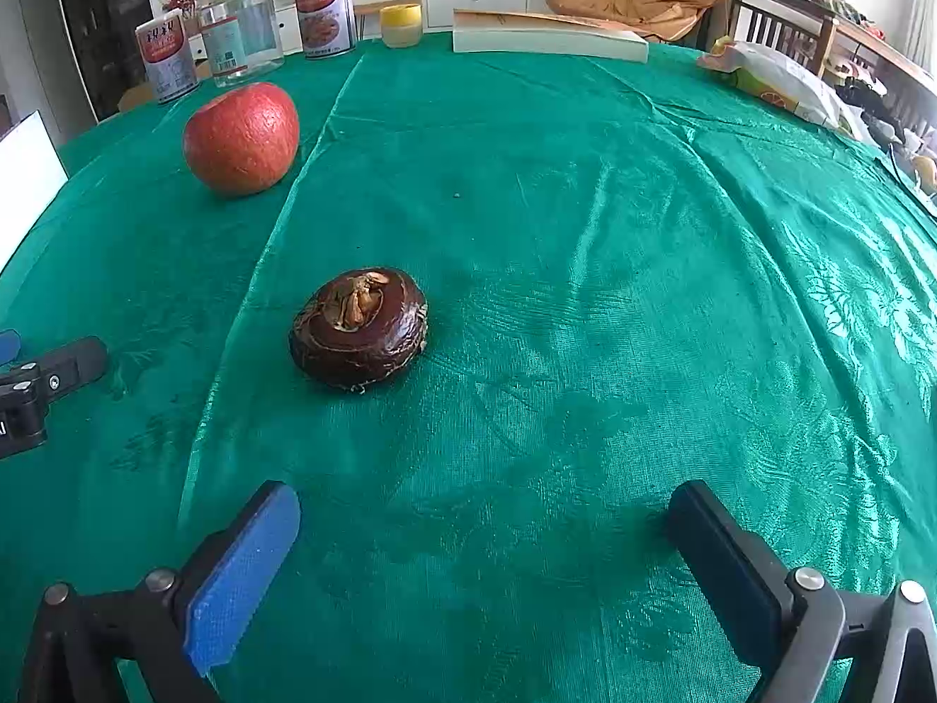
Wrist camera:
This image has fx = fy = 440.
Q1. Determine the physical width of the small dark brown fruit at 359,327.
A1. ~1.8 inches

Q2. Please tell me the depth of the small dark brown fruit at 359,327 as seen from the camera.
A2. ~4.9 inches

